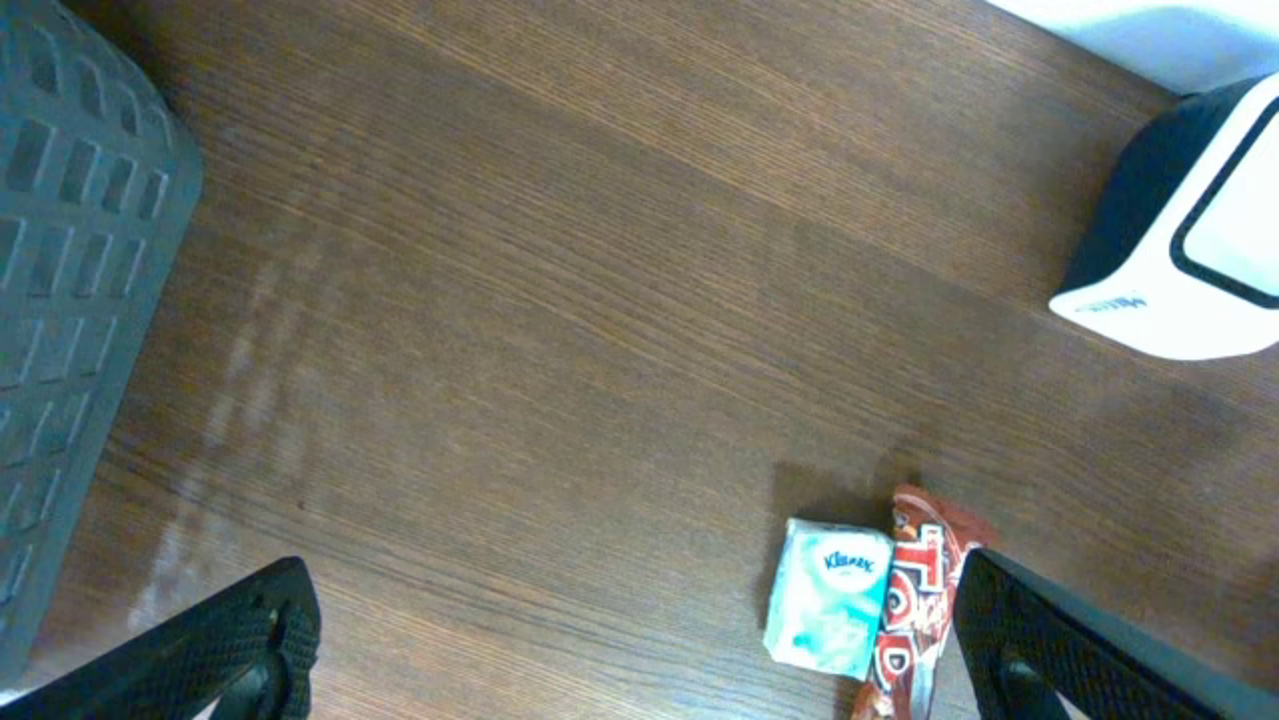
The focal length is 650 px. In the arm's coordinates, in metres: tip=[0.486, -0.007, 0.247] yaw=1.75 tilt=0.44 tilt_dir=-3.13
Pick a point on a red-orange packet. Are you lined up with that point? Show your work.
Red-orange packet: at (940, 531)
Where the gripper would land: (603, 415)
Gap right in the picture ~ 0.174 m
Gap up in the picture ~ -0.057 m
Picture right, in the arm's axes = (cos(yaw), sin(yaw)) = (cos(1.75), sin(1.75)) = (-0.178, 0.984)
Picture up, in the arm's axes = (-sin(yaw), cos(yaw)) = (-0.984, -0.178)
Move = gap right * picture right + gap up * picture up = 0.174 * (-0.178, 0.984) + (-0.057) * (-0.984, -0.178) = (0.025, 0.181) m
New position = tip + move = (0.486, -0.007) + (0.025, 0.181) = (0.511, 0.174) m
Distance to move = sqrt(0.025**2 + 0.181**2) = 0.183 m
Lined up (within 0.02 m)? 0.183 >= 0.02, so no
